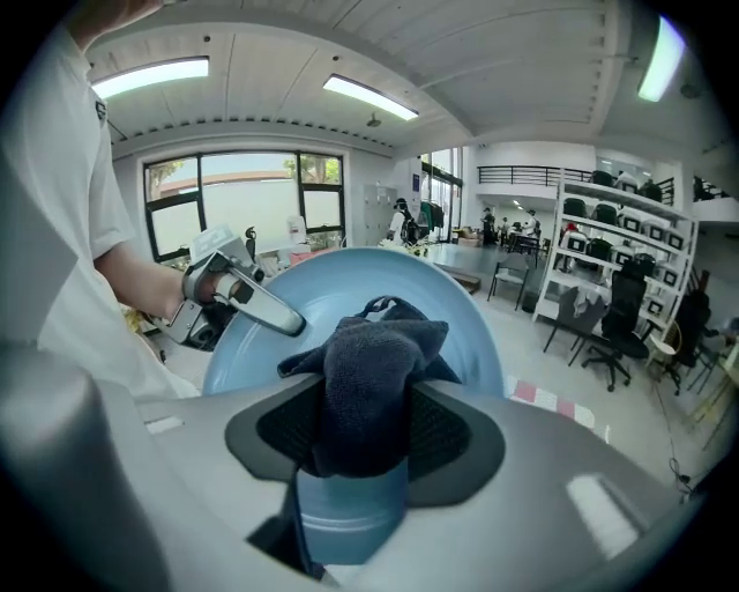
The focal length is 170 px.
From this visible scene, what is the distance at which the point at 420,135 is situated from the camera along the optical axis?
2.662 meters

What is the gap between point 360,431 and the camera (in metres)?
0.074

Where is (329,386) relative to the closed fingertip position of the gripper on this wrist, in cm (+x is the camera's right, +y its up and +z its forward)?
(-1.1, 0.4, -2.6)

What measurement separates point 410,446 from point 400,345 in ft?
0.194

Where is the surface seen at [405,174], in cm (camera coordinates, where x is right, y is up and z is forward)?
(96.6, 284.0, 374.2)

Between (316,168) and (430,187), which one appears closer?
(316,168)

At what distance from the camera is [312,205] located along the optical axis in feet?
9.881

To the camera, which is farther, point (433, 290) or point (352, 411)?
point (433, 290)

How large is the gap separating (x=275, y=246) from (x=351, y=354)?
3281mm

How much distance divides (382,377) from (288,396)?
0.044m

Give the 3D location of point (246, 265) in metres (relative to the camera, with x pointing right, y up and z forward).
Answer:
(-0.157, 0.033, 0.203)

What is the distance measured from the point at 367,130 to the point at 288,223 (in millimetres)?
2286

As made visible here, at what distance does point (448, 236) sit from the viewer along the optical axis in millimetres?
5275

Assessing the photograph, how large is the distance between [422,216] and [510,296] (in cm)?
297.8

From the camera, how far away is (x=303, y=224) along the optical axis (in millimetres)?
2572

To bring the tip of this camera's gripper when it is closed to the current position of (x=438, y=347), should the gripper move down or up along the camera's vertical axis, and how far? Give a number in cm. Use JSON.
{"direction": "up", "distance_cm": 2.0}

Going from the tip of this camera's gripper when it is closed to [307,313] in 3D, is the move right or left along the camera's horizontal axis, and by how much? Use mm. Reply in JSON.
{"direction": "left", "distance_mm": 54}

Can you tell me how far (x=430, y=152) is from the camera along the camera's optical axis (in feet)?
9.114

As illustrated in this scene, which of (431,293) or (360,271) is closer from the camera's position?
(431,293)

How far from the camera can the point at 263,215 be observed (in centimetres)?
256.7

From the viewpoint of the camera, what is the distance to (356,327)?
0.313 feet

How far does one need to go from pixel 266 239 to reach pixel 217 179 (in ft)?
4.223

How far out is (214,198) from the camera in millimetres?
2008

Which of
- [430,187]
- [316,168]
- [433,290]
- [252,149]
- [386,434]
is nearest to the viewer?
[386,434]

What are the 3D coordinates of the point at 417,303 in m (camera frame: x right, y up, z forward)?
(0.043, -0.011, 0.143)

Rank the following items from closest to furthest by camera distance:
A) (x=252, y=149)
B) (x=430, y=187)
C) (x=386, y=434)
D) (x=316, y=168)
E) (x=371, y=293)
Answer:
(x=386, y=434), (x=371, y=293), (x=252, y=149), (x=316, y=168), (x=430, y=187)

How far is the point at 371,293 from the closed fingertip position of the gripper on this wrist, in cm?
7.9
